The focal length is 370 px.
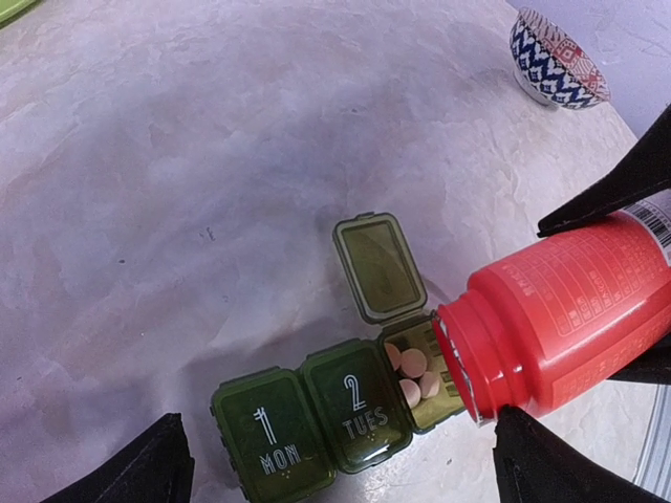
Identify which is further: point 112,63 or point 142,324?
point 112,63

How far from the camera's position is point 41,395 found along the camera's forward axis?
9.5cm

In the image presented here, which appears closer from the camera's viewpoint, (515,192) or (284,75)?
(284,75)

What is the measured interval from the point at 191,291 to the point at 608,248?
14.0 cm

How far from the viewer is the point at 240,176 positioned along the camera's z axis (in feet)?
0.513

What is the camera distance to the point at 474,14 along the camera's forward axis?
339 millimetres

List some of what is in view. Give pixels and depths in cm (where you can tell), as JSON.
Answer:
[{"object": "red bottle", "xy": [556, 314], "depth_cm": 8.2}, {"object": "table", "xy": [210, 157], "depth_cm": 15.5}, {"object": "patterned bowl", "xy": [556, 58]}, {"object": "pill box", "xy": [315, 419], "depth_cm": 10.4}]

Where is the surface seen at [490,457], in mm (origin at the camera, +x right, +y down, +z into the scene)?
(71, 95, 143)

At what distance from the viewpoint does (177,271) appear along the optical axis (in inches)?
5.17

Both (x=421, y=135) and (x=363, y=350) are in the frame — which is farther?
(x=421, y=135)

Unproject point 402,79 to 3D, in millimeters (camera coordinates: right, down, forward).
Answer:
(44, -115, 227)

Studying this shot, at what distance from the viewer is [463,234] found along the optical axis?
0.188 metres

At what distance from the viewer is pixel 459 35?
0.294 metres

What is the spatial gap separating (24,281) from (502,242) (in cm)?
23.3

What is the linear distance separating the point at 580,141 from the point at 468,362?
0.325 metres

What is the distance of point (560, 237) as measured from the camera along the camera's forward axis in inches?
3.95

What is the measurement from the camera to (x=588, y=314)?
0.263ft
